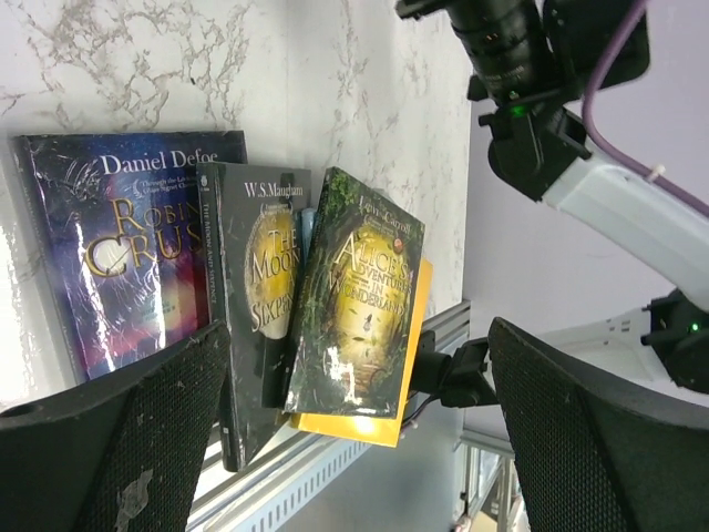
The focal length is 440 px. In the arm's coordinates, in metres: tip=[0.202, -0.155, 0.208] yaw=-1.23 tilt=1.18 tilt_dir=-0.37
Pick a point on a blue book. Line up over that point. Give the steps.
Blue book: at (112, 198)
Going straight down, the gripper lands at: (92, 284)
Error right in the image ≈ 0.013 m
Error up in the image ≈ 0.049 m
Image right, in the arm's axes = (cos(yaw), sin(yaw)) = (cos(-1.23), sin(-1.23)) = (0.334, -0.942)
Image up, in the arm's axes = (-sin(yaw), cos(yaw)) = (0.942, 0.334)
Move = error right × image right + error up × image up = 0.013 × (0.334, -0.942) + 0.049 × (0.942, 0.334) = (0.050, 0.004) m
New position = tip + move = (0.202, -0.155) + (0.050, 0.004) = (0.252, -0.151) m
Distance to move = √(0.050² + 0.004²) = 0.050 m
Lined up already (within 0.02 m)? 0.050 ≥ 0.02, so no
